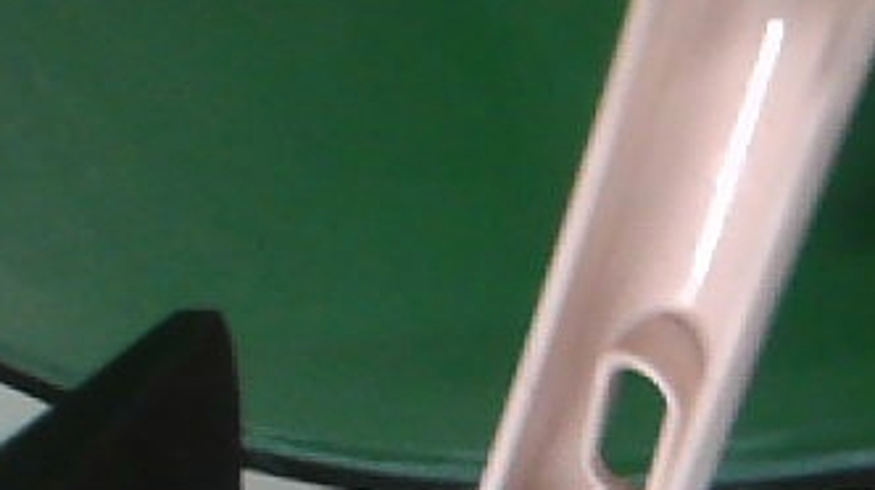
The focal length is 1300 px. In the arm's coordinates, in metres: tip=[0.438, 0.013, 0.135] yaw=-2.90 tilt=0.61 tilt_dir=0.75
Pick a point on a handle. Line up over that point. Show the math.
Handle: pixel (697, 204)
Going straight down, the gripper lands at: (813, 129)
Error right in the image ≈ -0.012 m
Error up in the image ≈ -0.016 m
Image right, in the arm's axes = (cos(yaw), sin(yaw)) = (cos(-2.90), sin(-2.90)) = (-0.971, -0.239)
Image up, in the arm's axes = (-sin(yaw), cos(yaw)) = (0.239, -0.971)
Move = error right × image right + error up × image up = -0.012 × (-0.971, -0.239) + (-0.016) × (0.239, -0.971) = (0.008, 0.018) m
Target = tip + move = (0.438, 0.013) + (0.008, 0.018) = (0.446, 0.031) m
Distance to move = √(0.008² + 0.018²) = 0.01970 m
Already lined up (within 0.02 m)? 0.01970 < 0.02, so yes
